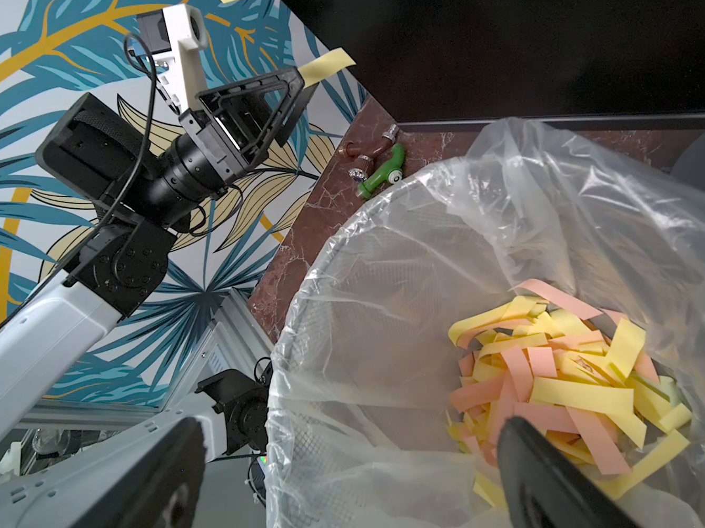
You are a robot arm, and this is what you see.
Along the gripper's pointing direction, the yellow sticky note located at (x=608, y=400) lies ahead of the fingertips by 13.2 cm.
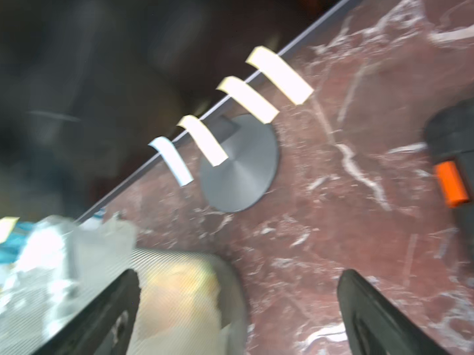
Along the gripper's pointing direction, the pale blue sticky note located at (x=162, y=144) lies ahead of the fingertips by 22.3 cm.
